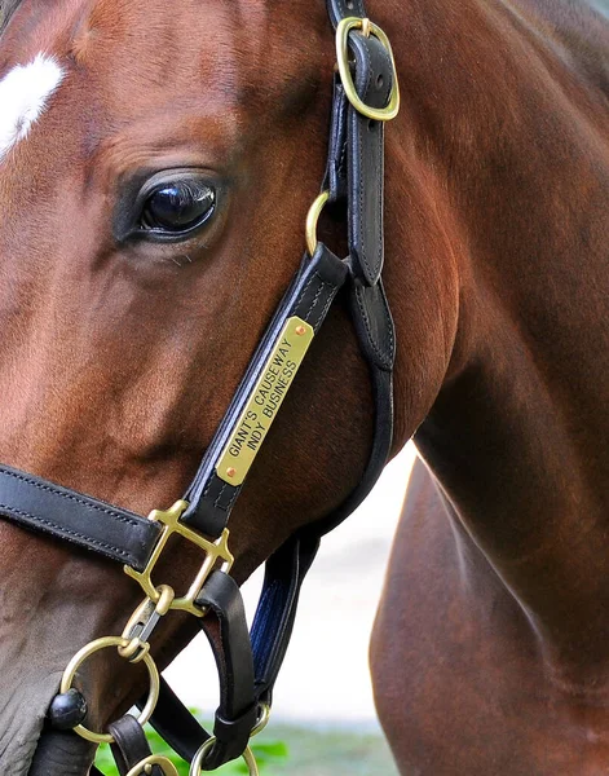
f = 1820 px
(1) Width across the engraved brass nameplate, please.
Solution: 1.8 cm
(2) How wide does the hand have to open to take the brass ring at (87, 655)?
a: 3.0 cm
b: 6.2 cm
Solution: b
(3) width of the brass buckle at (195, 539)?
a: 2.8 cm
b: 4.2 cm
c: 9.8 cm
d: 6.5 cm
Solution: d
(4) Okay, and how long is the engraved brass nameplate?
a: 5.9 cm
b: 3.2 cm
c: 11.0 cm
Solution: c
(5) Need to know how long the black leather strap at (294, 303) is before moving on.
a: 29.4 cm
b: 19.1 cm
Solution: b
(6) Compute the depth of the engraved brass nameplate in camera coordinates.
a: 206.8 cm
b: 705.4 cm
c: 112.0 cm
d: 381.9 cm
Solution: c
